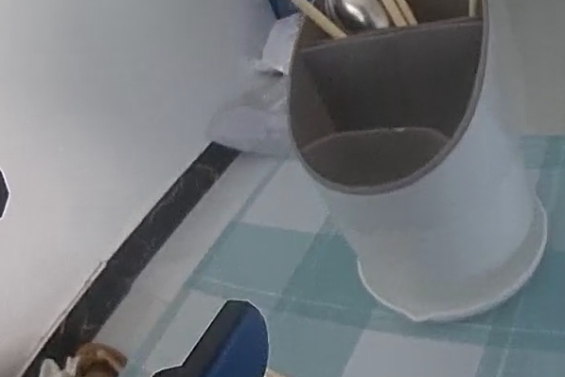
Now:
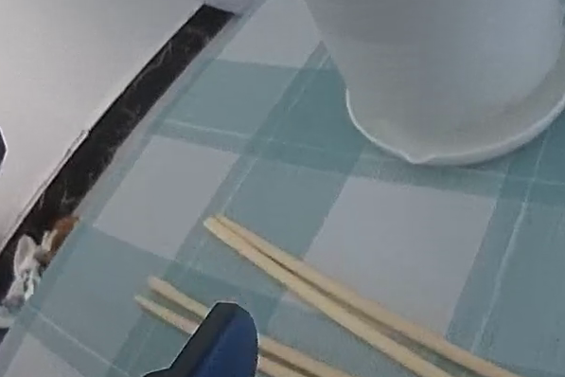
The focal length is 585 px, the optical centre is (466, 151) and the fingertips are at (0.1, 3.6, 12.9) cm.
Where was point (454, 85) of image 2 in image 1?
[446, 260]
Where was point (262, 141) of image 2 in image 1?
[288, 299]
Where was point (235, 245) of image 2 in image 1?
out of view
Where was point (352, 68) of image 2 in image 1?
[362, 248]
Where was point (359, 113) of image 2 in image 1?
[369, 279]
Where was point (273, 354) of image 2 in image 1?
out of view
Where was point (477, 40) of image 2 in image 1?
[460, 228]
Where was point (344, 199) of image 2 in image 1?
[360, 349]
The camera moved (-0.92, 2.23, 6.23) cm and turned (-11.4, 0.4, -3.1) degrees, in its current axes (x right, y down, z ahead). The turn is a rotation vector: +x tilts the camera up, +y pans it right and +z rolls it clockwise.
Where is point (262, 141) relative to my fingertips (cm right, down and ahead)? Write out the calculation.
Match in image 1: (288, 299)
Lens distortion: too large to triangulate
Estimated depth ~ 30.3 cm
Right of the camera ~ -11.0 cm
Down from the camera ~ -0.5 cm
From the fingertips = (right, down, depth) - fingertips = (-11.0, -0.5, 30.3) - (0.1, 3.6, 12.9) = (-11.1, -4.1, 17.4) cm
Is that point where the fingertips would close? no
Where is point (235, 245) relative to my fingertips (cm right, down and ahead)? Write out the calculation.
Match in image 1: out of view, so can't triangulate
Estimated depth ~ 25.5 cm
Right of the camera ~ -10.8 cm
Down from the camera ~ 4.4 cm
From the fingertips = (right, down, depth) - fingertips = (-10.8, 4.4, 25.5) - (0.1, 3.6, 12.9) = (-10.9, 0.8, 12.6) cm
Is that point where the fingertips would close? no
